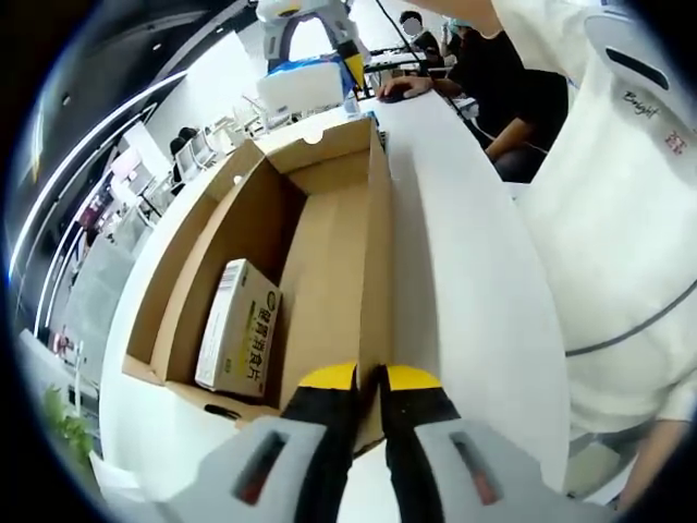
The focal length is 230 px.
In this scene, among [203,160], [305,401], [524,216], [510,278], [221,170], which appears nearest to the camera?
[305,401]

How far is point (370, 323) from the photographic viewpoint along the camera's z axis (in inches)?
4.69

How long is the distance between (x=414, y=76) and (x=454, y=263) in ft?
2.062

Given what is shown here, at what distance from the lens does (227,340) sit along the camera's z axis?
0.508 ft

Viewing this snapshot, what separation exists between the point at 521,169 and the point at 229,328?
78.4 centimetres

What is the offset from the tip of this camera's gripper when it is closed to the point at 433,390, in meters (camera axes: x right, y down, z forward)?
(0.032, 0.002, -0.042)

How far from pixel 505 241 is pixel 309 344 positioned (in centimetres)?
21.4

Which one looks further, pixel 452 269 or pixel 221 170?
pixel 221 170

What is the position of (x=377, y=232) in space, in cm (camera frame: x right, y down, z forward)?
(0.9, -2.2, 15.5)

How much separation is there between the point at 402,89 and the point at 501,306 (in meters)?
0.623

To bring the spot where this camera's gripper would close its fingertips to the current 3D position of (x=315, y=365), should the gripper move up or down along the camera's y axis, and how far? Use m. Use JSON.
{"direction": "down", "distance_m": 0.038}

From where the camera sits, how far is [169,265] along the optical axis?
0.247 metres

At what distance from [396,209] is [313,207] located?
4.67 inches

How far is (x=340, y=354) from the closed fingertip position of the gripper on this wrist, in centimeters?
6.8

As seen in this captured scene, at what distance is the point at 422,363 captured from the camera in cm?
16.2

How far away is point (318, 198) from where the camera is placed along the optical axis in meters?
0.315

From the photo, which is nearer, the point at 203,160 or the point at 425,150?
the point at 425,150

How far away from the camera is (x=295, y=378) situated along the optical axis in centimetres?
18.2

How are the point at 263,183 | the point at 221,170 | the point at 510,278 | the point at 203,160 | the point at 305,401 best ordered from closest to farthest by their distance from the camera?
the point at 305,401
the point at 510,278
the point at 263,183
the point at 221,170
the point at 203,160

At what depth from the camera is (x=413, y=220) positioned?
24.6 centimetres

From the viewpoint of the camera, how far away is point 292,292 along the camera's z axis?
0.236 metres

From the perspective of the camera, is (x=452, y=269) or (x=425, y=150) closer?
(x=452, y=269)

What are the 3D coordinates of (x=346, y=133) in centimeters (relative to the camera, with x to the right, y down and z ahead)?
(-2.0, -15.7, 24.2)

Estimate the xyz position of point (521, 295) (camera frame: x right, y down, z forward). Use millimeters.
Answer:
(136, 27, 163)

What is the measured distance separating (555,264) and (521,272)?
0.122 ft

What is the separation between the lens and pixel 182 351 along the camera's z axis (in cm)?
13.1

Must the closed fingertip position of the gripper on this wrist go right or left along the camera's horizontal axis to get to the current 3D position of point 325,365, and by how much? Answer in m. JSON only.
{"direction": "left", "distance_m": 0.031}
